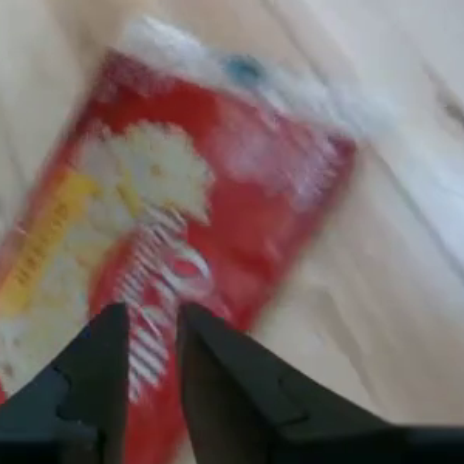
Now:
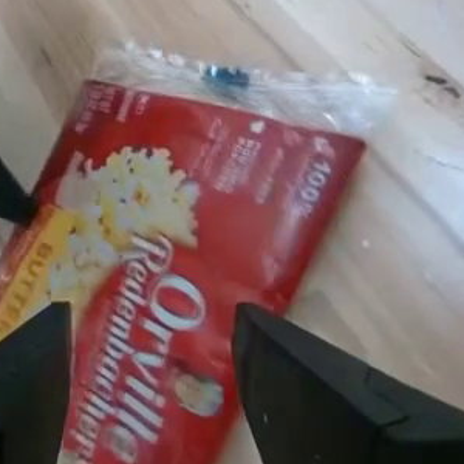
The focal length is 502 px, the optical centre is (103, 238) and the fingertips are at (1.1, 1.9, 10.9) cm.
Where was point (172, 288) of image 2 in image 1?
[183, 259]
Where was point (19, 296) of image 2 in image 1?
[38, 250]
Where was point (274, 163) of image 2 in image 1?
[282, 155]
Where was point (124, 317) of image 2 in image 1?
[138, 279]
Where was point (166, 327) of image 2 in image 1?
[175, 293]
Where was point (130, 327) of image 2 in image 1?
[143, 289]
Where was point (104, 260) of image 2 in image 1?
[121, 226]
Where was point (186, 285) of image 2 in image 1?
[196, 258]
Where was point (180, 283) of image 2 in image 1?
[190, 255]
